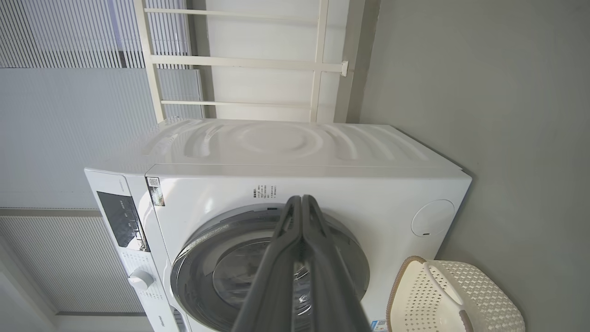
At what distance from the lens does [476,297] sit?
0.34m

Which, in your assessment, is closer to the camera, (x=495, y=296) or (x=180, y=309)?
(x=495, y=296)

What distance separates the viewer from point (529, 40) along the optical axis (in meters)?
0.36

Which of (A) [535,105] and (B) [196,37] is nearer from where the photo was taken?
(A) [535,105]

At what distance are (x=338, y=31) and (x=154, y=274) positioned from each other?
113.7 cm

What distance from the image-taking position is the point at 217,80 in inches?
41.34

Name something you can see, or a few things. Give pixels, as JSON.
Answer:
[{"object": "cream basket", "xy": [456, 300]}, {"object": "washing machine", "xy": [322, 152]}, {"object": "white railing", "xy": [239, 63]}]

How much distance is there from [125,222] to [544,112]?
760mm

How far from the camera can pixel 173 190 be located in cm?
39.8

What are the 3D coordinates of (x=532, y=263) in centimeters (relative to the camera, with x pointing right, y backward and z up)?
(39.2, -35.2, -16.0)

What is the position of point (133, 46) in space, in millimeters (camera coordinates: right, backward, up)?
(-676, -929, 503)

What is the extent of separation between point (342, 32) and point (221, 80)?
1.979 feet

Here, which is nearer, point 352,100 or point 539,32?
point 539,32

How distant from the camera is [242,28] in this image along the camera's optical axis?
0.98 meters

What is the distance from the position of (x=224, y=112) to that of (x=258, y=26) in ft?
1.37

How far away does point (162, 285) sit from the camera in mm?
490

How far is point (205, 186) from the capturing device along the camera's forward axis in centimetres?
39.7

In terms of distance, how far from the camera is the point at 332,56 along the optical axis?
1.08 metres
